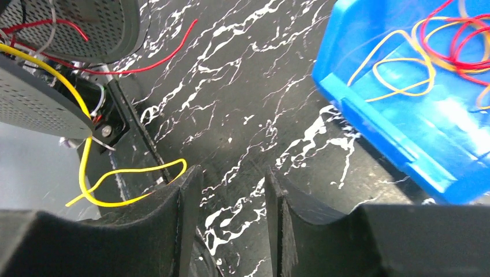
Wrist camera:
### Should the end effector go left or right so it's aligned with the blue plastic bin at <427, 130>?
Right.

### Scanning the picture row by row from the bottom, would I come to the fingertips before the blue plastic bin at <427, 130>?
Yes.

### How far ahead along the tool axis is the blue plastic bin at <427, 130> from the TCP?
Around 70 mm.

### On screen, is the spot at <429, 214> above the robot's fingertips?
No.

